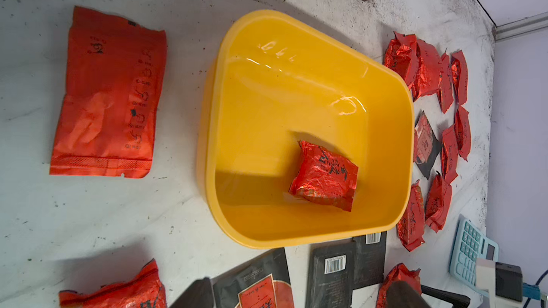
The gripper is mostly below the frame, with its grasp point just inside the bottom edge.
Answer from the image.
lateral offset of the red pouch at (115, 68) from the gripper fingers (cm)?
12.4 centimeters left.

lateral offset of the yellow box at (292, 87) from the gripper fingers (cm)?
1.1 centimeters left.

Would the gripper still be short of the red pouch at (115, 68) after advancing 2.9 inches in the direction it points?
Yes.

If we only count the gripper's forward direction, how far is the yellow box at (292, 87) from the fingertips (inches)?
About 8.3 inches.

